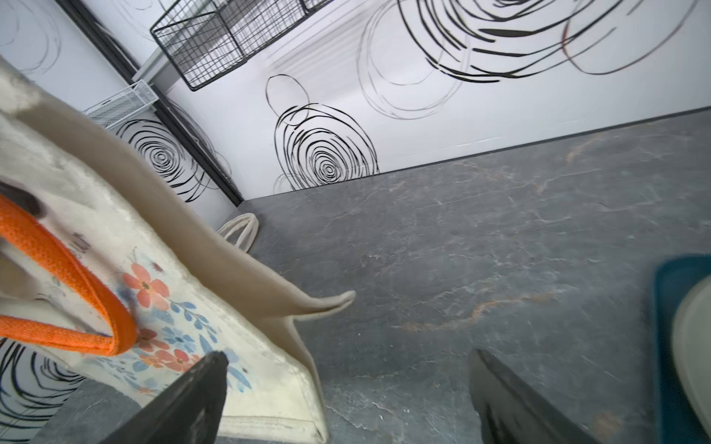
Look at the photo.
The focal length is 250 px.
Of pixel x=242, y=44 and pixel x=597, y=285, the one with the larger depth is pixel x=242, y=44.
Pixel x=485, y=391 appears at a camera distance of 9cm.
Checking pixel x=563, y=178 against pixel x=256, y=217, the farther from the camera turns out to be pixel x=256, y=217.
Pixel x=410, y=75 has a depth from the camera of 46cm.
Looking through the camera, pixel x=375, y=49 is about 46cm away.
